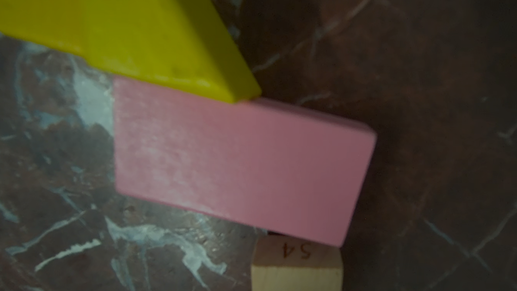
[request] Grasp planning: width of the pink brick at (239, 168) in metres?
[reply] 0.029
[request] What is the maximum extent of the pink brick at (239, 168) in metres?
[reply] 0.061
